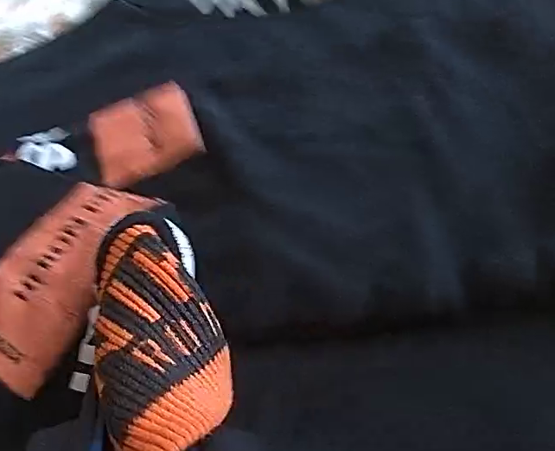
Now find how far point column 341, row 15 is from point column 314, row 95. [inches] Approx. 3 inches.
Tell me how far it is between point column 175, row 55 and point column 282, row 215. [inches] Approx. 5 inches.
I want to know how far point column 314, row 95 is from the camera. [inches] Approx. 8 inches.
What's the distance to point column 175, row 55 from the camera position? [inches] Approx. 10 inches.
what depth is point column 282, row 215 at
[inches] Approx. 7 inches.
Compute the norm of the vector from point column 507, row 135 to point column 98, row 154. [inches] Approx. 6 inches.
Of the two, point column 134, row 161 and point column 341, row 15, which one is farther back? Point column 341, row 15.
